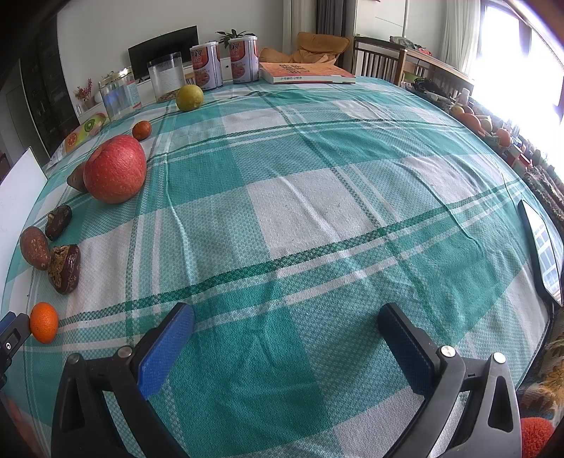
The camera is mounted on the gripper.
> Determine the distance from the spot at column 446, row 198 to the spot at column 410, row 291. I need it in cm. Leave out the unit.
11.9
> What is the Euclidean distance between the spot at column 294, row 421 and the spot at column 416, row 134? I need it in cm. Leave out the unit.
35.0
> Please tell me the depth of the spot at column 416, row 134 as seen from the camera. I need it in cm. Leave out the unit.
24.6
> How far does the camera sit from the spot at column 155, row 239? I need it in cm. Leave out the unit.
13.8
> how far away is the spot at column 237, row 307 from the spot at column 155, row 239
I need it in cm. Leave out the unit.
8.3
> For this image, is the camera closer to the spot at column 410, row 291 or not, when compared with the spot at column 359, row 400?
no
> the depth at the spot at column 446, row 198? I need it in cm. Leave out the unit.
16.5
